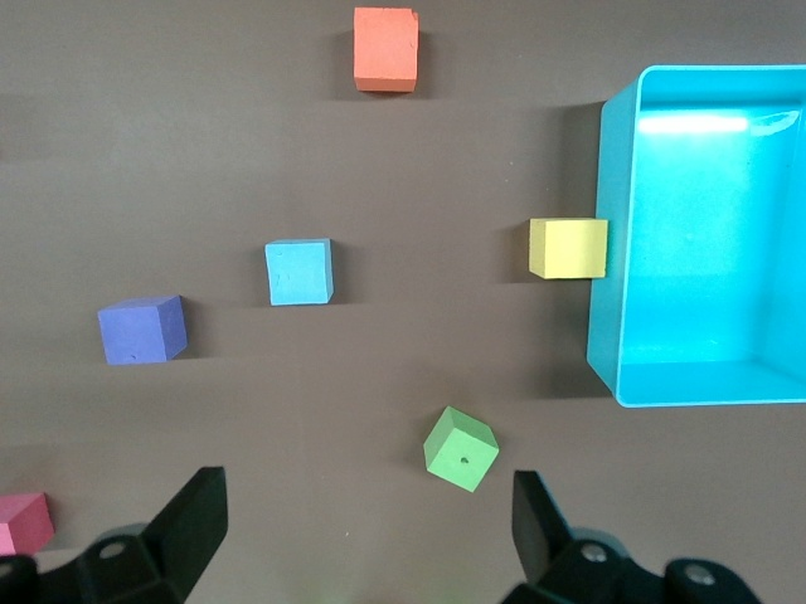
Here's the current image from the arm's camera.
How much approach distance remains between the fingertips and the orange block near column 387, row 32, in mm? About 315 mm
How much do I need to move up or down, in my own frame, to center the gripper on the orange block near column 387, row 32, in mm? Up: 275 mm
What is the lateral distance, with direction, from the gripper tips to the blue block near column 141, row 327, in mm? Left: 259 mm
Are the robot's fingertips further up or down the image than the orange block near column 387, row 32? Down
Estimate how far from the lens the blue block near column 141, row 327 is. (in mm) About 500 mm
